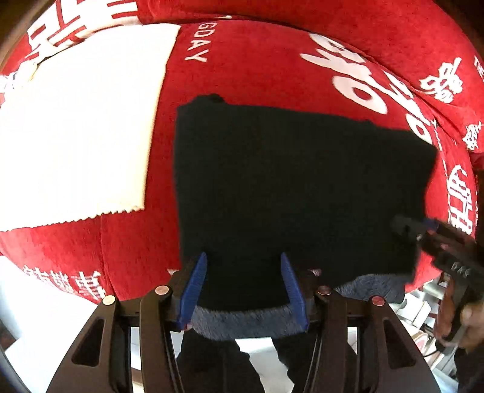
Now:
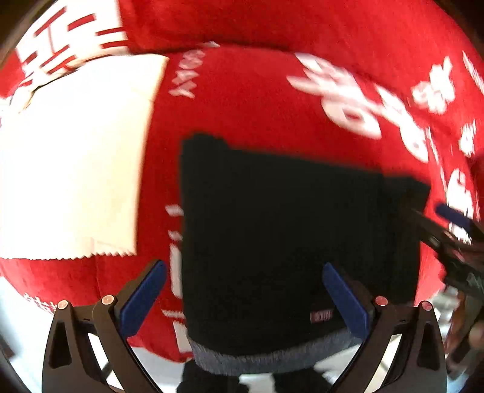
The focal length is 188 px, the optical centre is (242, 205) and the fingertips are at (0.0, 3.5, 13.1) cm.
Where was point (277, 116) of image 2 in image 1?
[285, 83]
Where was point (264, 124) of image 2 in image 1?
[274, 88]
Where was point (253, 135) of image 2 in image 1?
[261, 98]
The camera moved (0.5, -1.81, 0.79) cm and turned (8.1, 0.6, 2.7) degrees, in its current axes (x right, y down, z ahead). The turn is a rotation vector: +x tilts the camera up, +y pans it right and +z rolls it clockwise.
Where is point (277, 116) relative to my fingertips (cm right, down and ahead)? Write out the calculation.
In image 1: (285, 83)
Lens distortion: too large to triangulate
Estimated depth: about 22.6 cm
Right of the camera: about 4.7 cm
Down from the camera: about -11.8 cm
Offset = (right, down, depth) - fingertips = (4.7, -11.8, 22.6) - (0.0, 3.5, 13.1) = (4.7, -15.3, 9.5) cm
Would the fingertips close on that exact spot? no
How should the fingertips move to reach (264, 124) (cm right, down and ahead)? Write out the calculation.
In image 1: (274, 88)
Lens distortion: too large to triangulate
Estimated depth: about 22.1 cm
Right of the camera: about 2.8 cm
Down from the camera: about -10.3 cm
Offset = (right, down, depth) - fingertips = (2.8, -10.3, 22.1) - (0.0, 3.5, 13.1) = (2.8, -13.8, 9.0) cm
Would the fingertips close on that exact spot? no
